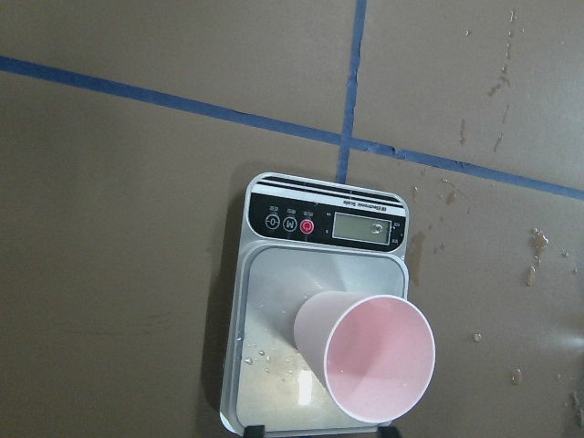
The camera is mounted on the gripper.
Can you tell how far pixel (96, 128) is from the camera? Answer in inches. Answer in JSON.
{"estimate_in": 12.3}
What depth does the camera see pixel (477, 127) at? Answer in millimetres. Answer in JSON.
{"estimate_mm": 424}
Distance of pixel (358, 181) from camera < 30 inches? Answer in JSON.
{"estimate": true}
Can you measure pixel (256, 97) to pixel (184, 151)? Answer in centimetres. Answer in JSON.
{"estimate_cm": 7.5}
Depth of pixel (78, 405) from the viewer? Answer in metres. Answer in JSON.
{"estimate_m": 0.312}
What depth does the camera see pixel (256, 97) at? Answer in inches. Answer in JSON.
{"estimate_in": 13.9}
